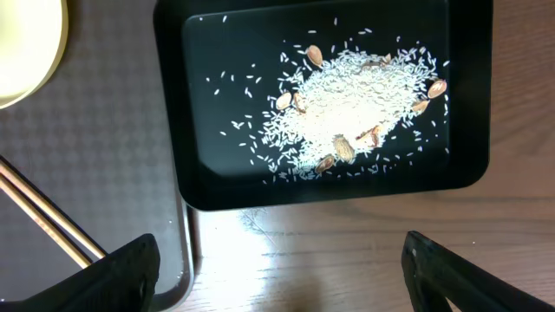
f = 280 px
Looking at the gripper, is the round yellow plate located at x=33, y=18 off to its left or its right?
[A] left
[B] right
A
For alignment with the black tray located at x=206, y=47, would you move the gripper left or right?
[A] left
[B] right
A
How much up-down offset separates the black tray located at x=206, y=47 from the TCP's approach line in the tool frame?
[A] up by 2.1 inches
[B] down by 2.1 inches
A
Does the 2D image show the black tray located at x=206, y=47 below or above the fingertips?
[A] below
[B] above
B
